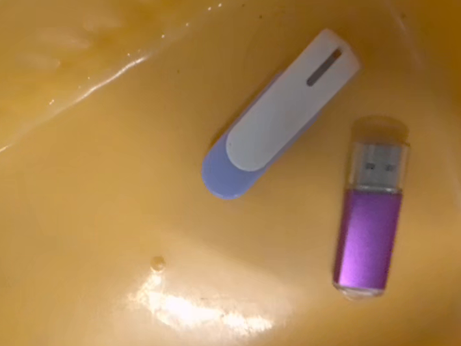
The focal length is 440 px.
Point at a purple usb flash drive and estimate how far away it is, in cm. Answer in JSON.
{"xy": [375, 179], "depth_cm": 14.1}
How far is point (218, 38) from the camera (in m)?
0.144
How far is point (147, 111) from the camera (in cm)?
15.4
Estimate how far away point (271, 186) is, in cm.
15.2
